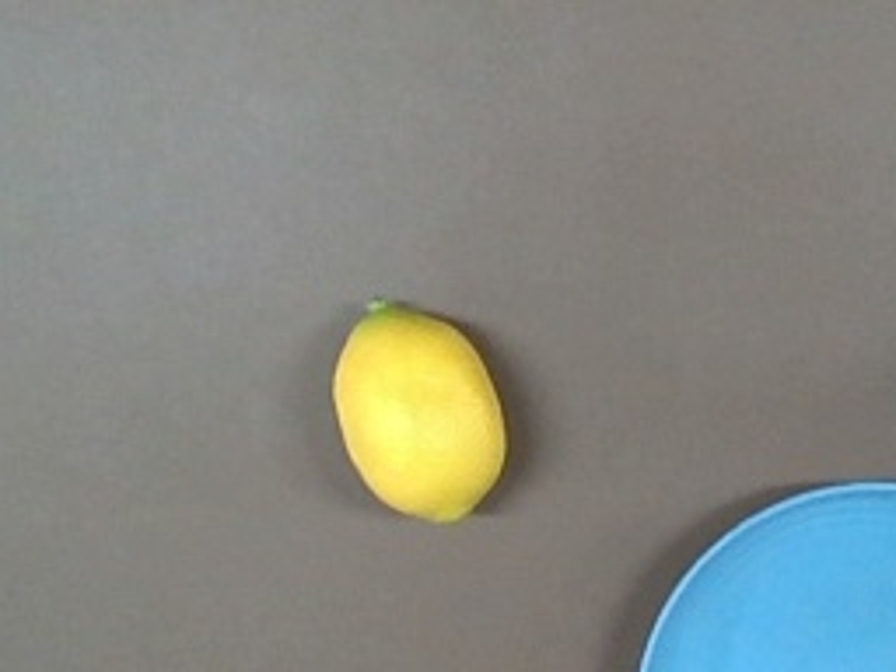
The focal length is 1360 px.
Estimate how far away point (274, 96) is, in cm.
57.1
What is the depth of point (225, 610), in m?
0.587
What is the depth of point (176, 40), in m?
0.568
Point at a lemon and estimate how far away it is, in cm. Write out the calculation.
Pixel: (418, 404)
Edges: (382, 303), (454, 519)
Span in the image = √((454 - 382)² + (519 - 303)²) = 228 px
Actual span ≈ 9.0 cm
Depth = focal length × actual span / span in the image = 1360 × 9.0 / 228 = 53.7 cm
